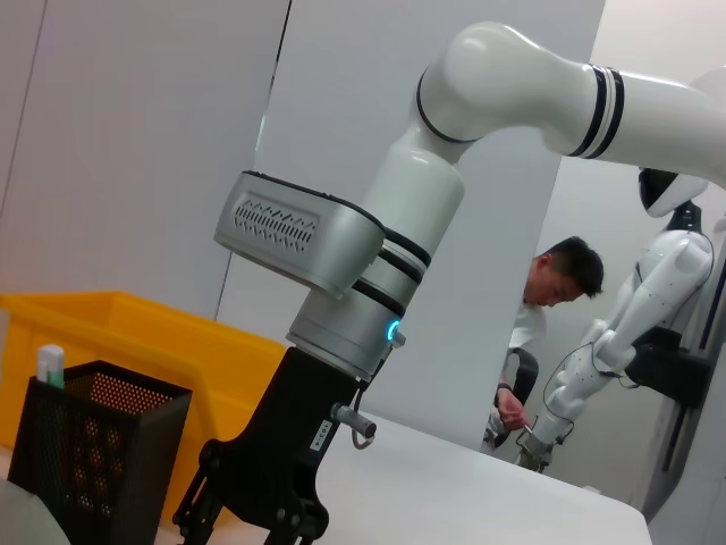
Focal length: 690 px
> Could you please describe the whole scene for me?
A white robot arm with a black gripper reaches down over a white table, near a yellow bin and a black mesh holder. Behind a pale partition, a dark-haired person leans forward beside another white robot with a jointed arm.
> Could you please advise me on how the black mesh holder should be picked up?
Grip it gently by its sides and keep it upright so that nothing inside falls out.
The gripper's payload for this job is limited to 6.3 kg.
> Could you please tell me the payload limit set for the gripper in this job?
The gripper's payload limit is 6.3 kg.
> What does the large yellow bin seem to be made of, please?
It looks like plastic.
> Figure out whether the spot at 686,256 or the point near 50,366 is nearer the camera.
The point near 50,366
